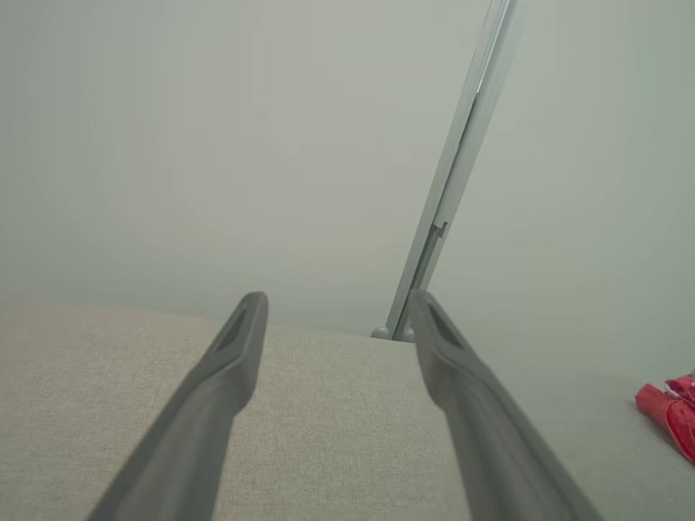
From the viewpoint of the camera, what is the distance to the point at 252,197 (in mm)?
652

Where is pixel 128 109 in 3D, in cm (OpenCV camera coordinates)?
(-34.9, -24.1, 56.4)

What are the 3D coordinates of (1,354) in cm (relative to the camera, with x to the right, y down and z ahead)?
(-29.8, 8.0, 28.8)

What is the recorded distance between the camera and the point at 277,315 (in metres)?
0.73

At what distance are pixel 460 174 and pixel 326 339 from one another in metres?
0.46

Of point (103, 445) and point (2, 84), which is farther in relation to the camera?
point (2, 84)

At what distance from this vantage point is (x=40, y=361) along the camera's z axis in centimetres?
29.1

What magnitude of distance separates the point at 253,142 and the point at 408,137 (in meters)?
0.28

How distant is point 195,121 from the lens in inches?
23.30

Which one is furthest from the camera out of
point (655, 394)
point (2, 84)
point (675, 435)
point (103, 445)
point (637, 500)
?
point (2, 84)

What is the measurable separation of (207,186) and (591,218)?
80.7cm

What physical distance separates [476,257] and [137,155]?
68.8cm

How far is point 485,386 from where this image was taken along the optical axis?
7.1 centimetres

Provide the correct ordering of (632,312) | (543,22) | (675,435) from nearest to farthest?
(675,435)
(543,22)
(632,312)

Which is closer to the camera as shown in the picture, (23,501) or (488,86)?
(23,501)

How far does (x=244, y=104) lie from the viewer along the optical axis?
1.968 feet

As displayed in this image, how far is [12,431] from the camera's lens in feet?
0.73

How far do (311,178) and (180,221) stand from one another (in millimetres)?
249

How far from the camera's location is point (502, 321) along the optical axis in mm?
855

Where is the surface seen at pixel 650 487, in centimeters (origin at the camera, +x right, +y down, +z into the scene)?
(28.9, 21.6, 31.7)

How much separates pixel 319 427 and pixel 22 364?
10.07 inches

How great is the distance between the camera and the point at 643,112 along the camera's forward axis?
0.72 m

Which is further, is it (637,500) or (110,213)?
(110,213)
